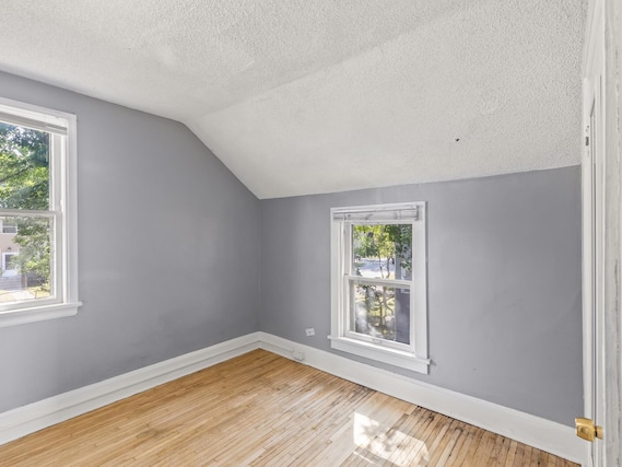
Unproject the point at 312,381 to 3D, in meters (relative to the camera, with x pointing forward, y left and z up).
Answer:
(3.03, -0.01, -1.36)

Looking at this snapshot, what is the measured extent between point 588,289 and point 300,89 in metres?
1.91

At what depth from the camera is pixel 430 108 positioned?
81.9 inches

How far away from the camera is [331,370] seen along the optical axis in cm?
318

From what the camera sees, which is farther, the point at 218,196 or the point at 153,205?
the point at 218,196

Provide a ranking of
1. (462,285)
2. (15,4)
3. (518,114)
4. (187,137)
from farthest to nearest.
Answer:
(187,137)
(462,285)
(518,114)
(15,4)

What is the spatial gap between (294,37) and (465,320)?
7.19 ft

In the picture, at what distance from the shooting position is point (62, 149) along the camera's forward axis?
92.9 inches

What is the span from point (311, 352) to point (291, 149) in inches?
79.7

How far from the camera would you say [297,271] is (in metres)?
3.51

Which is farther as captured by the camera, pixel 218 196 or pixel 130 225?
pixel 218 196

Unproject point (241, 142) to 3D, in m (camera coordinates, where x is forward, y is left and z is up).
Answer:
(3.03, 0.65, 0.84)

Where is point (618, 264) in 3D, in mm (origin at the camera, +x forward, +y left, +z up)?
(552, -498, -50)

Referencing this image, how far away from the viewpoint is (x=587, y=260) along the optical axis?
1.38 meters

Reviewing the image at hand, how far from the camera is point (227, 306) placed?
3.49 metres

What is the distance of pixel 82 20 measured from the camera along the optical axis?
1.59 metres

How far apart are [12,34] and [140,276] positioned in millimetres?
1803

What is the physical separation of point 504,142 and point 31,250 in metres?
3.29

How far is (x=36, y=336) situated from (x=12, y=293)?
34 cm

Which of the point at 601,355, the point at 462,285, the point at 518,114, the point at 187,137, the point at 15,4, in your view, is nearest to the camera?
the point at 601,355

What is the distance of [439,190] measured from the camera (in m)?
2.57

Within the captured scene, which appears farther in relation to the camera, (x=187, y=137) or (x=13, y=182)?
(x=187, y=137)

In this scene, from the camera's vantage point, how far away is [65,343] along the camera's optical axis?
2.34 metres
